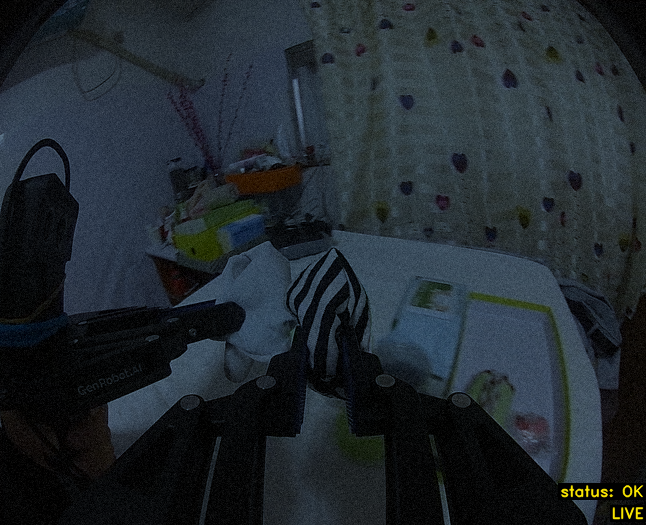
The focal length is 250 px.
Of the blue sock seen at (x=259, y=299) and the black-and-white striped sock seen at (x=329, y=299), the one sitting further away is the blue sock.
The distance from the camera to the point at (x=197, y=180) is 113.3 cm.
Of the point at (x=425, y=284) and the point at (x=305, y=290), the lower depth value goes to the point at (x=305, y=290).
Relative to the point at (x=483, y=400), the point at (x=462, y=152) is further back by 42.0 cm.
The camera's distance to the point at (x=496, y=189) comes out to 55.5 cm.
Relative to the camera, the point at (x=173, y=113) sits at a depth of 89.3 cm.
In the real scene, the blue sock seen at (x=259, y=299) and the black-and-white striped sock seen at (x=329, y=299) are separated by 6.7 cm, point to point.
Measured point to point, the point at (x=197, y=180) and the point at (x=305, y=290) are 129.6 cm apart.
